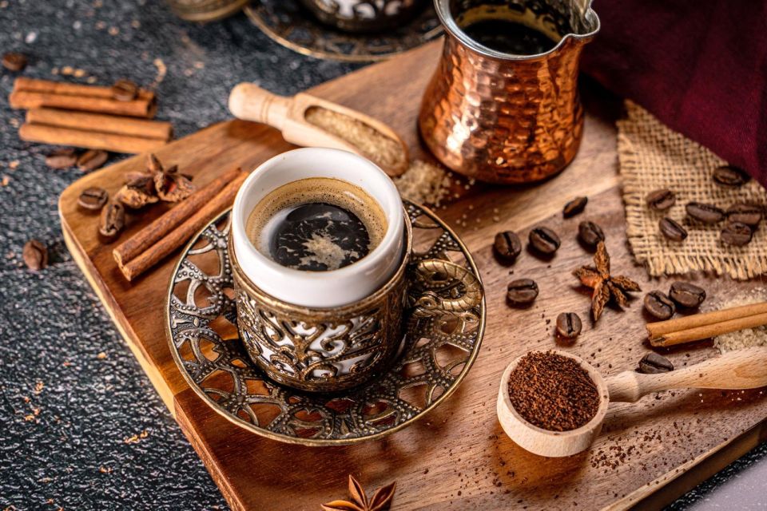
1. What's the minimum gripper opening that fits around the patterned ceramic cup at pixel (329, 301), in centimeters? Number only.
5.8
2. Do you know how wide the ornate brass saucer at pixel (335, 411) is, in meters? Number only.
0.113
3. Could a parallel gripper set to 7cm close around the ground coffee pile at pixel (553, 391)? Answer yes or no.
yes
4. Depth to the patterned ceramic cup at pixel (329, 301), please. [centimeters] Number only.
41.7
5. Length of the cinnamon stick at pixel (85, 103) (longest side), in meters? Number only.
0.070
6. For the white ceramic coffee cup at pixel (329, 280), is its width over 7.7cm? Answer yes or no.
no
